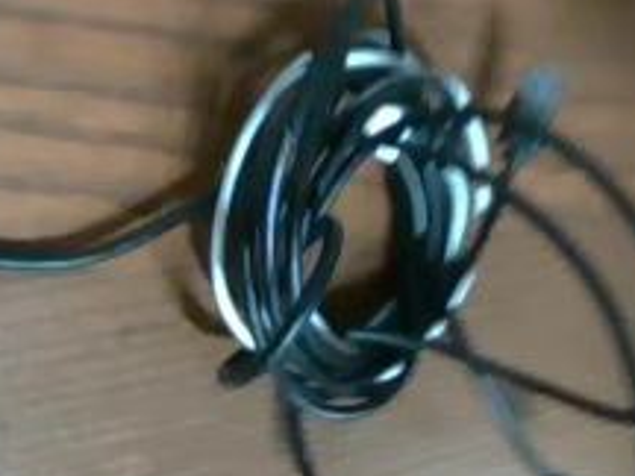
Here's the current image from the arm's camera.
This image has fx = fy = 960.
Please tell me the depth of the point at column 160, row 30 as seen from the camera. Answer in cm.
It's roughly 24.8cm from the lens.

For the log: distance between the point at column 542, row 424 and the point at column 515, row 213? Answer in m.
Approximately 0.093m.

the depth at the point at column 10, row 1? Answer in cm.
Roughly 22.3cm from the viewpoint.

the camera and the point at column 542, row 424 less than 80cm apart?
Yes.

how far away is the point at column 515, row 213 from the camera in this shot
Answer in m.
I'd say 0.352m.

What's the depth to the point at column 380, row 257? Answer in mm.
It's about 310mm away.

